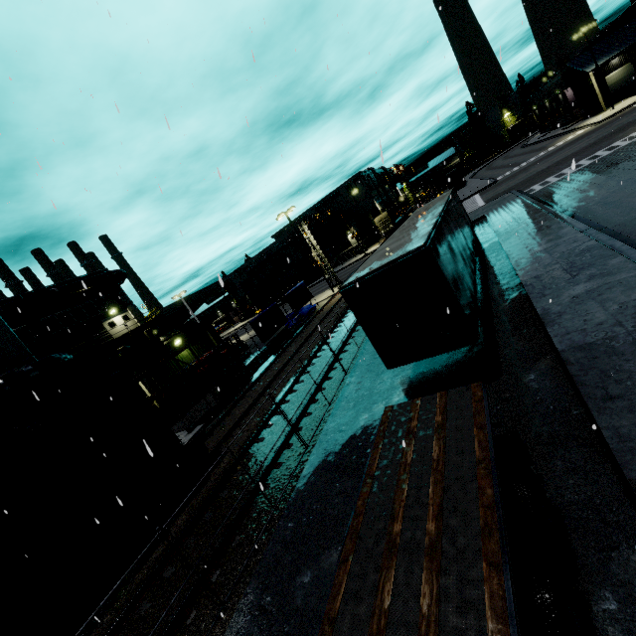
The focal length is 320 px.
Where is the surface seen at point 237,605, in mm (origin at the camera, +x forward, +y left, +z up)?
(6207, 1581, -5615)

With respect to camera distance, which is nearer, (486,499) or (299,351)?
(486,499)

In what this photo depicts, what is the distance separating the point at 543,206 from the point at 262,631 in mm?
22387

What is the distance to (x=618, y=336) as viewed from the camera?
6.61 metres

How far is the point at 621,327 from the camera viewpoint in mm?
6777

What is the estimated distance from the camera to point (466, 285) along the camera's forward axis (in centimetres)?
983

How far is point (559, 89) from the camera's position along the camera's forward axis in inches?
2007

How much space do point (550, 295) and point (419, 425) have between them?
6806 mm

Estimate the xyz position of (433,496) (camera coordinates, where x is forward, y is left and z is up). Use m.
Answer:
(4.34, -1.58, -2.43)

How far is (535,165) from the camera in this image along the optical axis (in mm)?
36156

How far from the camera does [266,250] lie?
63125 millimetres

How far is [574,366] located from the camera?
6559mm

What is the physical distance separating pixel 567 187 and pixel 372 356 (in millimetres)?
17722

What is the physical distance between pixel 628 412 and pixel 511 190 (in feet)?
105

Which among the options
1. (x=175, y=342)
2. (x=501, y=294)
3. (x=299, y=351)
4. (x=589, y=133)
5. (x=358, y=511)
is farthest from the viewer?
(x=589, y=133)

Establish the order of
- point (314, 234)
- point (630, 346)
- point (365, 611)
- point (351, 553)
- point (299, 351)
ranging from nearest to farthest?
point (365, 611), point (351, 553), point (630, 346), point (299, 351), point (314, 234)

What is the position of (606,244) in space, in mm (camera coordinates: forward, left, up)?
(10219, -9277, 2347)

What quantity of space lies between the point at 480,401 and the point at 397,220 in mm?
57890

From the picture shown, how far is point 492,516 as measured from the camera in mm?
3684

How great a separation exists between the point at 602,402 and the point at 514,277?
8926 millimetres

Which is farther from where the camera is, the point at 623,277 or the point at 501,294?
the point at 501,294

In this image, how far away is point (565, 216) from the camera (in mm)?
14734

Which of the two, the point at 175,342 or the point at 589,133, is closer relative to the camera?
the point at 175,342
